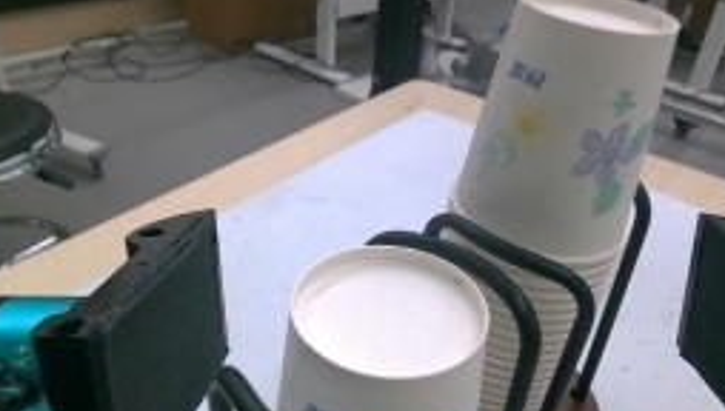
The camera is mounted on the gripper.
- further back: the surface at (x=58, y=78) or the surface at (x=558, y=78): The surface at (x=58, y=78).
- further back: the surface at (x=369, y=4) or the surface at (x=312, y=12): The surface at (x=312, y=12).
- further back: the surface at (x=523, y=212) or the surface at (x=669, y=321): The surface at (x=669, y=321).
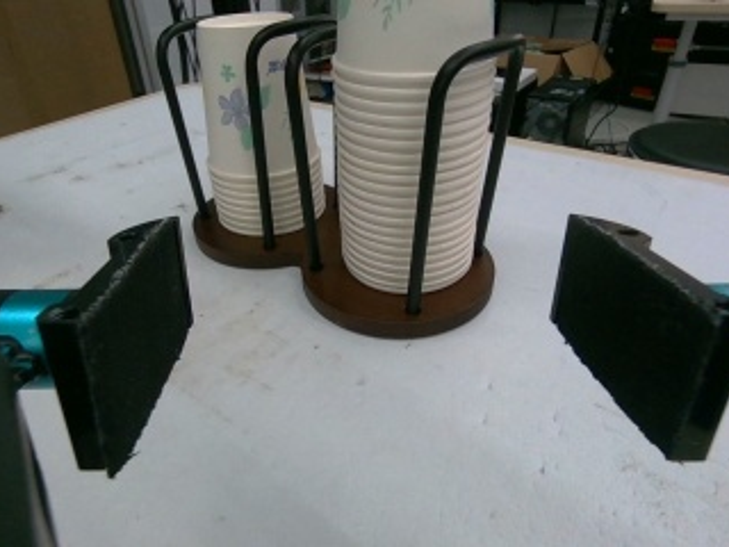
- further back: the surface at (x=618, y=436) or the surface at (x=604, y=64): The surface at (x=604, y=64).
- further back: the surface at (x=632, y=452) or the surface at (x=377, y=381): The surface at (x=377, y=381).
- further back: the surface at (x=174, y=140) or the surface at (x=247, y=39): The surface at (x=174, y=140).
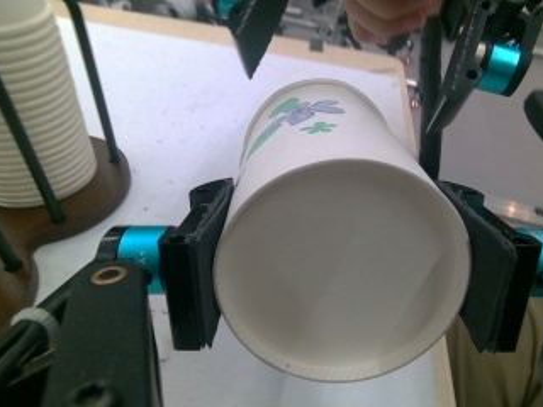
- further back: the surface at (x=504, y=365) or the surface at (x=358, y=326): The surface at (x=504, y=365).
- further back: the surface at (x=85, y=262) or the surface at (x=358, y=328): The surface at (x=85, y=262).
